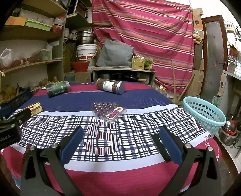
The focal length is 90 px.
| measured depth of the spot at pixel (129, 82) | 552 mm |
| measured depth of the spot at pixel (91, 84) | 524 mm |
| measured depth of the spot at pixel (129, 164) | 125 mm |
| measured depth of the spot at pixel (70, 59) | 1066 mm |
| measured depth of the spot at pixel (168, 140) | 78 mm |
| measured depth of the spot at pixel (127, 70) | 1028 mm |
